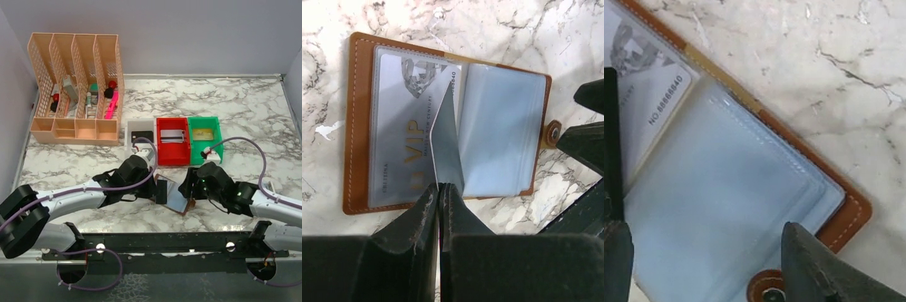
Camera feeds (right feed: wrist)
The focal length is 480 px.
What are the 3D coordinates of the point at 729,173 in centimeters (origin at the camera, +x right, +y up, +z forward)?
(-1.1, -0.9, 19.8)

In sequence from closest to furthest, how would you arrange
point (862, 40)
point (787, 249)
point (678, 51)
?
point (787, 249)
point (862, 40)
point (678, 51)

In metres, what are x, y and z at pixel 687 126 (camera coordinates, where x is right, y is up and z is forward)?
(-0.029, 0.010, 0.202)

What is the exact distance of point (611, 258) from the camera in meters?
0.118

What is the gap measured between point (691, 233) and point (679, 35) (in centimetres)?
8.5

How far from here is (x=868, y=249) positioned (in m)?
0.187

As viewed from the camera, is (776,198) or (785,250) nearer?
(785,250)

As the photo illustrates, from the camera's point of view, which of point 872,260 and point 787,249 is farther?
point 872,260

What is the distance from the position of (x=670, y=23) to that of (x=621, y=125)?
5.0 centimetres

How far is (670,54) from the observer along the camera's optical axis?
20.2 centimetres

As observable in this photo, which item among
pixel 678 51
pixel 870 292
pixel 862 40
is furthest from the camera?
pixel 678 51

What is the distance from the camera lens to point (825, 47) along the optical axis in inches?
7.34

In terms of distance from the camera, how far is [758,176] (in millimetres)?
194

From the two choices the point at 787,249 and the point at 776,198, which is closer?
the point at 787,249

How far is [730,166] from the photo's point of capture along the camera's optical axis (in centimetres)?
19.8

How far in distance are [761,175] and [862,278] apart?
98 millimetres

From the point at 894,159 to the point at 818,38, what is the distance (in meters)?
0.054

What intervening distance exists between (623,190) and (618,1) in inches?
3.27

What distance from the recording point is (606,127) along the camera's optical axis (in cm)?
19.4

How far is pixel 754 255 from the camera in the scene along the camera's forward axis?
197mm

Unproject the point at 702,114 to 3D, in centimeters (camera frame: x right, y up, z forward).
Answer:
(-2.2, 1.5, 19.9)

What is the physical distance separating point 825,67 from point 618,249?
4.12 inches

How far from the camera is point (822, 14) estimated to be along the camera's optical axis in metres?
0.186
